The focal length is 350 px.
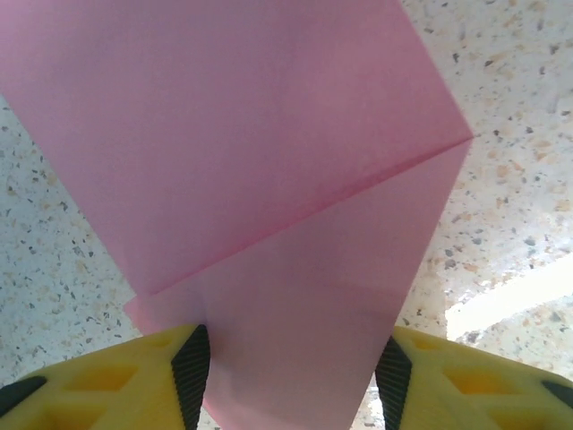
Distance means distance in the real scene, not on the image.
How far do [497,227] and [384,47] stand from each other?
6.3 cm

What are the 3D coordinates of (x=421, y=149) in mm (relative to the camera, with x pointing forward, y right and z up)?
(103, 40, 19)

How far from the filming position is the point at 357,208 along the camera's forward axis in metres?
0.107

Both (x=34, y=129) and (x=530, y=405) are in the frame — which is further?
(x=34, y=129)

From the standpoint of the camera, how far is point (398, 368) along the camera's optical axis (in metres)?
0.075

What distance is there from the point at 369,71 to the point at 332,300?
0.234 ft

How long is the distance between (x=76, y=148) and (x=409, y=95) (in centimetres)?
11.7

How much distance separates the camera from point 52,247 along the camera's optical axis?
13.6cm

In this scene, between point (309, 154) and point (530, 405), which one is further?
point (309, 154)

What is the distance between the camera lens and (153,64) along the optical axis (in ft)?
0.380

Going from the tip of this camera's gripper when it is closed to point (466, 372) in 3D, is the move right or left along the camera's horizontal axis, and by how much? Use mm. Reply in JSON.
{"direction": "right", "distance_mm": 35}

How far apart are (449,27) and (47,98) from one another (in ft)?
0.456

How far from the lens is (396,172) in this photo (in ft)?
0.342

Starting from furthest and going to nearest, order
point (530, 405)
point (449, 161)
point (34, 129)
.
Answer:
point (34, 129), point (449, 161), point (530, 405)

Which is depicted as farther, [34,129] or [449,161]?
[34,129]

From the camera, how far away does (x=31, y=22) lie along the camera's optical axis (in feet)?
0.406

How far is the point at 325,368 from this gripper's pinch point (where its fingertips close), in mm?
28

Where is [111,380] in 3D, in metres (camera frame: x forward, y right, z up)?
(0.070, -0.036, -0.034)

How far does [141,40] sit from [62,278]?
94 millimetres

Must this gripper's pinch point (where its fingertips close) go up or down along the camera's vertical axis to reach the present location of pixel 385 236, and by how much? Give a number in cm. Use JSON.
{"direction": "up", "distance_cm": 2.8}

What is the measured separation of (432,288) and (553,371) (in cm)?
4.2

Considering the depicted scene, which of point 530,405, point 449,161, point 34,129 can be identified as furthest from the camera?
point 34,129

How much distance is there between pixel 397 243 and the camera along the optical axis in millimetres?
106

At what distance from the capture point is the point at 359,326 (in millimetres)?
111

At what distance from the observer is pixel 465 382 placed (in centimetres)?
7.0

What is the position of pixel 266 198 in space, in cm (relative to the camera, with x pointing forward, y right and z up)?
(11.4, -0.7, 0.5)

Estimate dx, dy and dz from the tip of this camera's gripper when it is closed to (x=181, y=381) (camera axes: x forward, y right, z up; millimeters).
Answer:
(-20, -23, -1)
